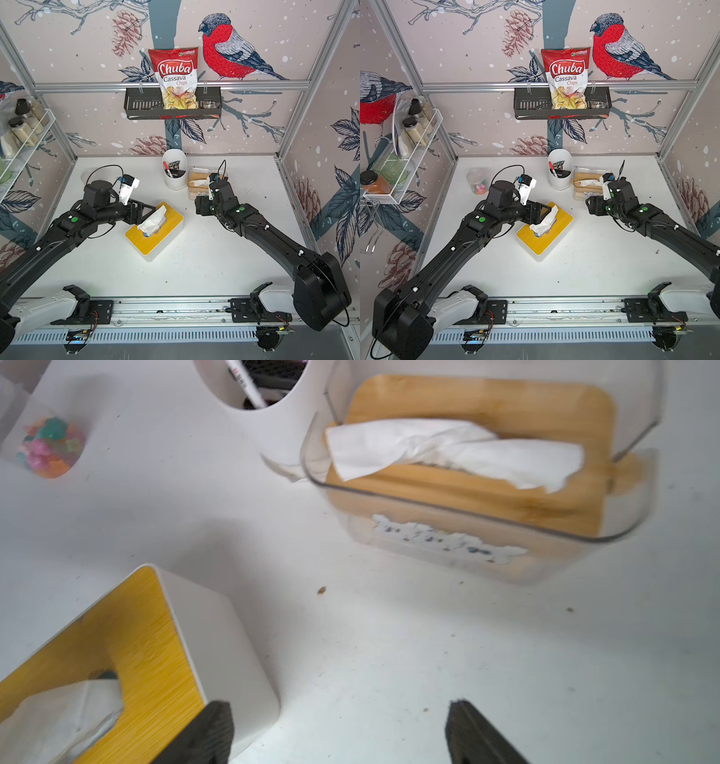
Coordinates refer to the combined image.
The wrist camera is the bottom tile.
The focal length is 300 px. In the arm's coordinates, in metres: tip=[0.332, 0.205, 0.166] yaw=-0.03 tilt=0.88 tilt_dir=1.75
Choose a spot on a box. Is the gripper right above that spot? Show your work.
Box: at (147, 612)
Where the gripper would land: (385, 692)
Gap right in the image: about -0.145 m
Gap up in the image: about 0.048 m
Image right, in the arm's axes = (cos(yaw), sin(yaw)) = (cos(-0.03), sin(-0.03)) = (1.000, -0.030)
Image up, in the arm's axes = (-sin(yaw), cos(yaw)) = (0.030, 1.000)
Move = gap right * image right + gap up * image up = -0.145 * (1.000, -0.030) + 0.048 * (0.030, 1.000) = (-0.144, 0.052) m
New position = tip + move = (0.332, 0.205) + (-0.144, 0.052) = (0.188, 0.257) m
Length of the move = sqrt((-0.144)^2 + 0.052^2) = 0.153 m
Lined up (within 0.02 m)? 0.153 >= 0.02, so no
